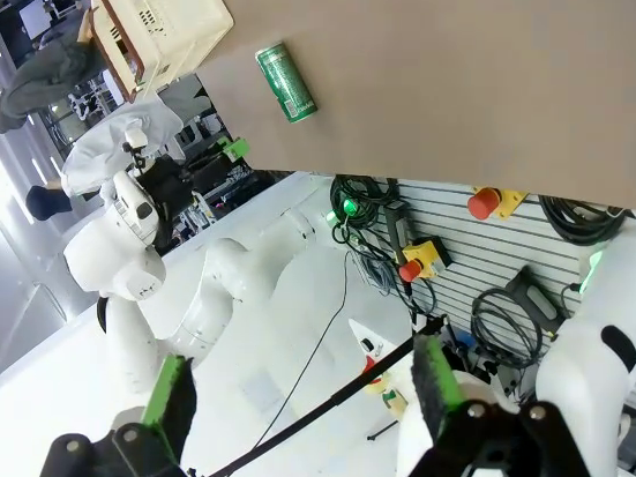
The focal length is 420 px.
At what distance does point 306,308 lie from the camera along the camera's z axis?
7.187ft

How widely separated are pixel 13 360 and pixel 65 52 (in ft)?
6.303

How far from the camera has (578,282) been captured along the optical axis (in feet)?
1.863

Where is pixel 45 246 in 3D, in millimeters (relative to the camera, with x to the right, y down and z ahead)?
(-2953, 82, 3828)

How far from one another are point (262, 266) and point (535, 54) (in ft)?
2.576

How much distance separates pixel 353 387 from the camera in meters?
0.739

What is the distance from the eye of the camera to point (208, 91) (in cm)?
107.8

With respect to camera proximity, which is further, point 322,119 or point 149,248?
point 322,119

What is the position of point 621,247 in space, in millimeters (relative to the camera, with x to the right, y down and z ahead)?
(380, 10, 421)

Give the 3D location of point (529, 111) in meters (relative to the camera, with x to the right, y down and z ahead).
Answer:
(0.205, -0.123, 0.354)

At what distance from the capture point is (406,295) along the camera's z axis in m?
1.095

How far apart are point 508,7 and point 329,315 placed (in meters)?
2.055

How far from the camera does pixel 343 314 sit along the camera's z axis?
2.381 metres

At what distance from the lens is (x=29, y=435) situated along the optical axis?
1.600 metres

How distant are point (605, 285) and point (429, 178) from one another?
27.3 cm

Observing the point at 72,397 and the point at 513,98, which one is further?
the point at 72,397

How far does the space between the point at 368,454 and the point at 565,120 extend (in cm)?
270.3

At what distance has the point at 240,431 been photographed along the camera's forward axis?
2.156 metres

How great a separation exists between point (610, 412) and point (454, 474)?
36.3 cm

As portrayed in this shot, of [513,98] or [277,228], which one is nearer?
[513,98]

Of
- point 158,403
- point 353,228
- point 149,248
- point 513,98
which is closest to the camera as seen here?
point 158,403

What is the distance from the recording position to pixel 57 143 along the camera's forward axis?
609.3 centimetres

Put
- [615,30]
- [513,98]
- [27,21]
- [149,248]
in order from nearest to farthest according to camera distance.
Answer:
[615,30]
[513,98]
[149,248]
[27,21]
